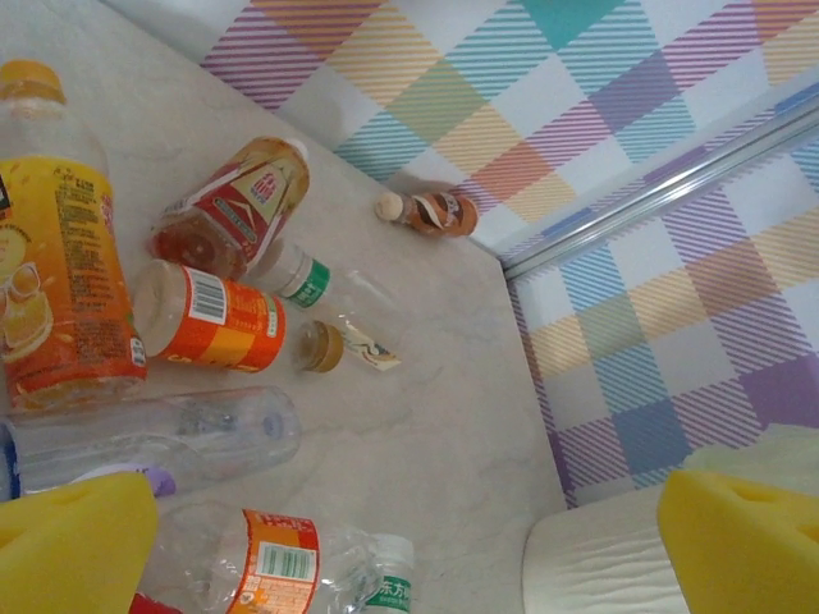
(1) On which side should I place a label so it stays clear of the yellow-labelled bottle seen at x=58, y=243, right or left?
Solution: right
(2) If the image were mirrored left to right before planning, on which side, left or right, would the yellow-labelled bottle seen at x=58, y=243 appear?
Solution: right
